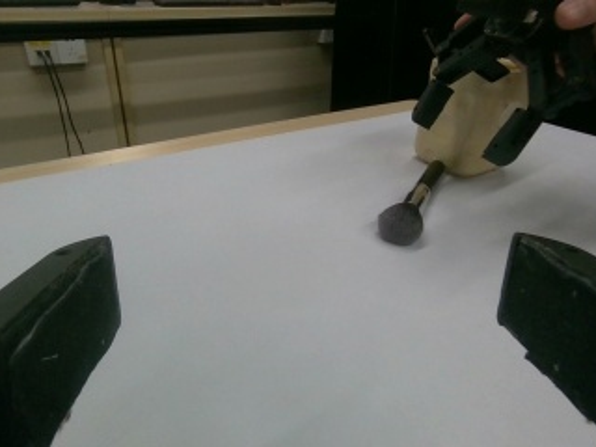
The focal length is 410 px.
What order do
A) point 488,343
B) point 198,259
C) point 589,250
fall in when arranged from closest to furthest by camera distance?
point 488,343 < point 198,259 < point 589,250

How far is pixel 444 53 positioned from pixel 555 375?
34.6 centimetres

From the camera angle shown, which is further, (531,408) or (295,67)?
(295,67)

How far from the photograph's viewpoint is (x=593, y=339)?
0.230ft

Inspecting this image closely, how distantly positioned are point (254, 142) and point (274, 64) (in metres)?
1.356

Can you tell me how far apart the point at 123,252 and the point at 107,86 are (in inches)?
50.60

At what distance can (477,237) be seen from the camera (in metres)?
0.339

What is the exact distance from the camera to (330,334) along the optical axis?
9.34 inches

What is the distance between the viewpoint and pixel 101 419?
0.179m

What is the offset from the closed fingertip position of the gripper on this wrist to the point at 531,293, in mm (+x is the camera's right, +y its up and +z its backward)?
(45, -6, 30)

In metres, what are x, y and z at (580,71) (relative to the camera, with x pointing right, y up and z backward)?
(0.178, 0.096, -0.268)

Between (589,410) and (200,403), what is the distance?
6.44 inches

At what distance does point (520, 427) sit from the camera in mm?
197

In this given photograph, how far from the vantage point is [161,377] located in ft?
0.663

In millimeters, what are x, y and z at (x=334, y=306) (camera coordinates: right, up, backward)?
(22, -52, -258)

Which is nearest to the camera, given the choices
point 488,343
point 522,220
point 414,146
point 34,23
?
point 488,343

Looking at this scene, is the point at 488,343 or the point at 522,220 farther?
the point at 522,220

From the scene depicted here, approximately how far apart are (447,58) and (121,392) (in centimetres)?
35.3

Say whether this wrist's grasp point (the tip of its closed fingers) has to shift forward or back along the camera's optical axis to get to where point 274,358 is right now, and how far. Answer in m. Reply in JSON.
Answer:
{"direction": "forward", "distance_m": 0.105}

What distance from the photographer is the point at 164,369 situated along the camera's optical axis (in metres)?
0.207

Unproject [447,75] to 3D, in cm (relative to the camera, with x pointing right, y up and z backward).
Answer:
(12.8, 12.8, -35.7)

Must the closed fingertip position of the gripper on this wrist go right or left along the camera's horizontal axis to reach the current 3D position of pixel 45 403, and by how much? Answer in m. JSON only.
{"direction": "left", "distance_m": 0.042}

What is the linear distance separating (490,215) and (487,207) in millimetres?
13

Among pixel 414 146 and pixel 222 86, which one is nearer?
pixel 414 146

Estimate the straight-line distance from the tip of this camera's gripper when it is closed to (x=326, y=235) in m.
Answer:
0.214

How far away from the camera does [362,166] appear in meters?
0.448

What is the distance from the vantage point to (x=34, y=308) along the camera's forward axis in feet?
0.202
